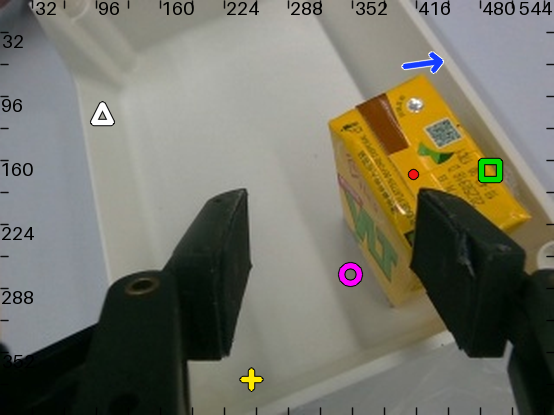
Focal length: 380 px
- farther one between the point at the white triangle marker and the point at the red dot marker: the point at the white triangle marker
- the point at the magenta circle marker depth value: 21.5 cm
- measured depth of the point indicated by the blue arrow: 16.4 cm
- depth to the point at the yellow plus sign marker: 20.7 cm
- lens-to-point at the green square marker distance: 11.2 cm
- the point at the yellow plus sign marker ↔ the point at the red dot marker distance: 15.0 cm
